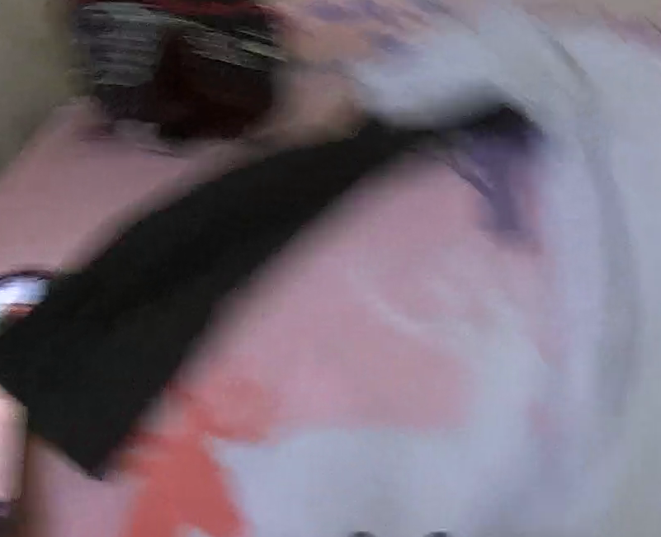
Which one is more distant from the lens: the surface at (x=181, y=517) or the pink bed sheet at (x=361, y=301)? pink bed sheet at (x=361, y=301)
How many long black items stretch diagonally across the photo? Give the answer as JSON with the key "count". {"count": 1}
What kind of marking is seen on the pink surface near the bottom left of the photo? An orange-red, irregular patch
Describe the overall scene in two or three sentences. A blurry view shows a long black item, apparently cloth, lying diagonally across a pink and white surface that looks like a bed sheet. A dark item with reddish and grey areas is at the top left. The surface also has orange-red and purple areas.
